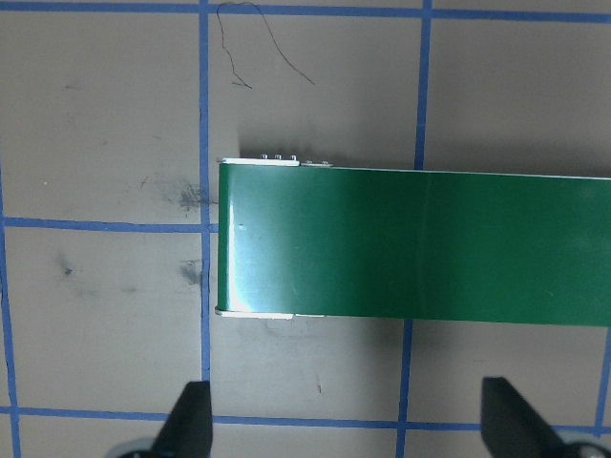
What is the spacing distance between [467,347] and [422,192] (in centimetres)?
21.6

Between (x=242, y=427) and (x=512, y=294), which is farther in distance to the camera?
(x=242, y=427)

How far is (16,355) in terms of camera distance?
53.7 centimetres

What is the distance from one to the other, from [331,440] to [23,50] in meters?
0.580

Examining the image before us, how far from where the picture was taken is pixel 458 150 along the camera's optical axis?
49.6 centimetres

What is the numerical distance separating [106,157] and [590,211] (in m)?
0.518

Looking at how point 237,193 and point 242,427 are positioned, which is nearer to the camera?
point 237,193

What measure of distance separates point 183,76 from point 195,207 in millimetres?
146

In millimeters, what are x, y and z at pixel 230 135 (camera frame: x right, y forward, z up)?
(-91, 498, 103)

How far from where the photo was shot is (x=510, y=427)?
124 mm

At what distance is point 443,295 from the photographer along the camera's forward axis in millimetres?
444

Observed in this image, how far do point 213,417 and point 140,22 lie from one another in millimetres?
469

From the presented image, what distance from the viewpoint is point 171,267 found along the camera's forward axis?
520 millimetres

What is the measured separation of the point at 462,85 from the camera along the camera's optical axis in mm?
487

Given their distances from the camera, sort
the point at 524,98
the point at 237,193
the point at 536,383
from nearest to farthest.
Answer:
the point at 237,193 < the point at 524,98 < the point at 536,383

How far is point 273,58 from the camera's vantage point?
19.16 inches

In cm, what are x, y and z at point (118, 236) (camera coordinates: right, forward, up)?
(-22.4, 51.6, -1.1)

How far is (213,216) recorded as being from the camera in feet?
1.676

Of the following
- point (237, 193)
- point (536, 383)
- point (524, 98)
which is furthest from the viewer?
point (536, 383)

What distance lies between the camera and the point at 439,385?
0.534 meters

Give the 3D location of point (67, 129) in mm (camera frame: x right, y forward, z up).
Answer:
(-277, 500, 110)

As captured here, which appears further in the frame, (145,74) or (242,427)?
(242,427)

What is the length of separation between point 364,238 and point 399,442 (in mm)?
281
